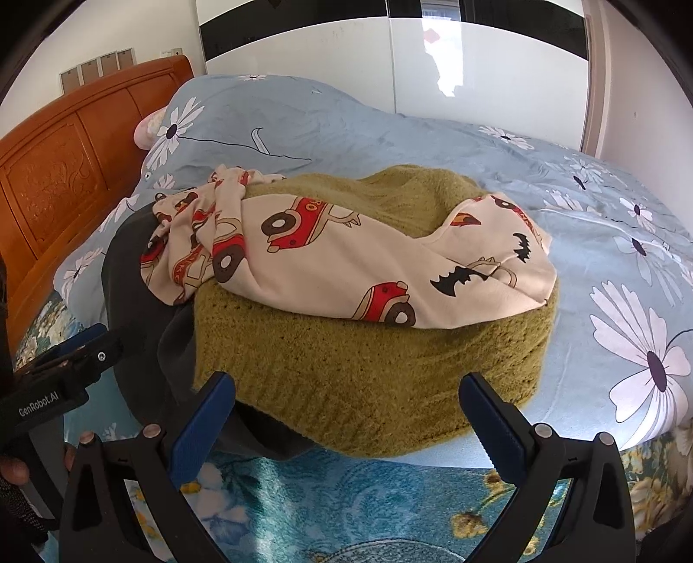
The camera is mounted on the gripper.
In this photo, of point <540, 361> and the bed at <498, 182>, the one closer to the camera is point <540, 361>.
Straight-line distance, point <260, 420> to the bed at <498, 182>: 505 mm.
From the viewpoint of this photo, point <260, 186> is 223 mm away.
